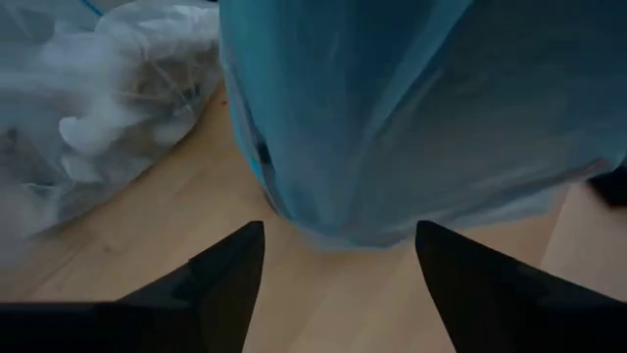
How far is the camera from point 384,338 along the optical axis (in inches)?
11.33

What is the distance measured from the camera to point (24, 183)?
0.794 ft

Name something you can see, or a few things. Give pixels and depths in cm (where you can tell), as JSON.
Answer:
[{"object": "grey-white bag", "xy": [89, 89], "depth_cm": 25.1}, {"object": "blue hem", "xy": [392, 210]}]

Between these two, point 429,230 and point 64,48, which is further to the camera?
point 64,48

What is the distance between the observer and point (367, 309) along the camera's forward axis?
295 millimetres

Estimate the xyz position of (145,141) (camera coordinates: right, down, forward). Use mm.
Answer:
(-155, -34, 287)

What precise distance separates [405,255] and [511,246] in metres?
0.126

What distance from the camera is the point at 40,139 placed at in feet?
0.775

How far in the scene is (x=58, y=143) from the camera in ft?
0.773

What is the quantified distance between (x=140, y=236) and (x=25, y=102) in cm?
13.3

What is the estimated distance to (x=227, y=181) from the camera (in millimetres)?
317

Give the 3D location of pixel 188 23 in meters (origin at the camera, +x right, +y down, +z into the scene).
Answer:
(-0.124, -0.153, 0.308)

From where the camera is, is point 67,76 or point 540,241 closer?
point 67,76

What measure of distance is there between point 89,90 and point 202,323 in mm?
268

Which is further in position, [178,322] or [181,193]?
[181,193]

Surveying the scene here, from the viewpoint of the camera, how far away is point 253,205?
1.026 feet

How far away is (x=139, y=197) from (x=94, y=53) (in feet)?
0.418

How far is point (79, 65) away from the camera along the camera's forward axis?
25.1 centimetres
